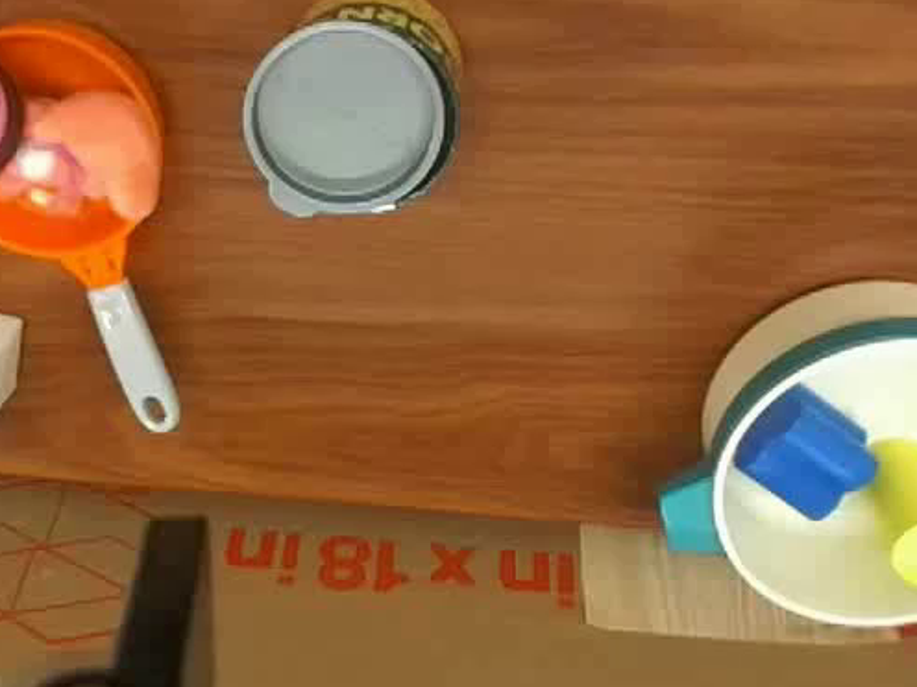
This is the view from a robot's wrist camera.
1. When the yellow cylinder at (914, 505) is pulled away from the grey lid, which side of the yellow cylinder at (914, 505) goes first, right or left?
right
2. If a detector's box for the red plush landed squarely on the blue block at (801, 451), is the box displaced to the right or left of where it belongs?
right
3. Which way would you flick the grey lid, left or right from the camera's view, to shrink its gap to the blue block at (801, 451)?
right
4. To retreat from the yellow cylinder at (914, 505), should a gripper at the image's centre head right or left in the picture?
left
5. If the screen darkens row by row starting at the bottom, which of the grey lid or the blue block at (801, 451) goes dark first?
the blue block
